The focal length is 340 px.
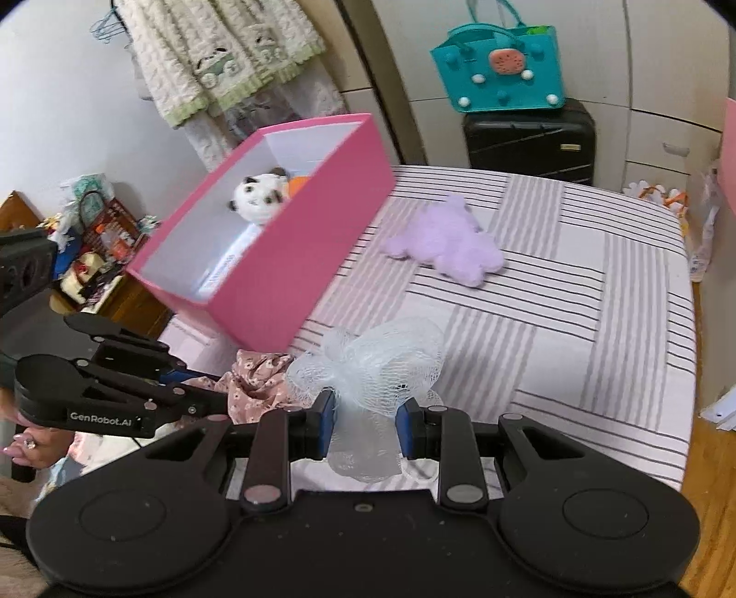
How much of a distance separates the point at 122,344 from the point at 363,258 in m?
0.260

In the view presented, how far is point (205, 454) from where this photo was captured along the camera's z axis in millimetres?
69

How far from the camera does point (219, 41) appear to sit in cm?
67.3

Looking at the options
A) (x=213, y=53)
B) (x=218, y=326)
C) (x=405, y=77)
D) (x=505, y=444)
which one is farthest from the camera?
(x=405, y=77)

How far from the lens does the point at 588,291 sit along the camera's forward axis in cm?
26.1

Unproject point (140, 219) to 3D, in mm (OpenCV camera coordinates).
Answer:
(-991, -444, 1250)

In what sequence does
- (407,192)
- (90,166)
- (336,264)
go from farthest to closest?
(90,166) > (407,192) > (336,264)

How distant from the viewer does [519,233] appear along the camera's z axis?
323 millimetres

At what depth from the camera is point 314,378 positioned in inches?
5.54

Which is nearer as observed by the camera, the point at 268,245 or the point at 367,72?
the point at 268,245

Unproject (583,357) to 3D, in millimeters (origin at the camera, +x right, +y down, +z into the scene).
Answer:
(178, 31, 233)

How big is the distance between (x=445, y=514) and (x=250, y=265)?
256mm

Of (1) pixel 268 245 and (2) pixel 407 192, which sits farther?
(2) pixel 407 192

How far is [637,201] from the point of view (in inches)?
11.42

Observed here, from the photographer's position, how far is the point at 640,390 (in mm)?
199

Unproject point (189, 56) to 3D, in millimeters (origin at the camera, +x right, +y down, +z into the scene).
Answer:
(-484, -734, 657)

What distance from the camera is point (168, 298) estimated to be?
0.996 ft

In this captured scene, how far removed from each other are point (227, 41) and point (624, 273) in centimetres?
108.2

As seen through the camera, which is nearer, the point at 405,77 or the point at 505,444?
the point at 505,444

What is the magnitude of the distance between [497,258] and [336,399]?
22.1cm

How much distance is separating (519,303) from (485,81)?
2.257 feet

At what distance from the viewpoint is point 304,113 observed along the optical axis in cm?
112.6

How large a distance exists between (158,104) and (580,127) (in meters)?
1.101
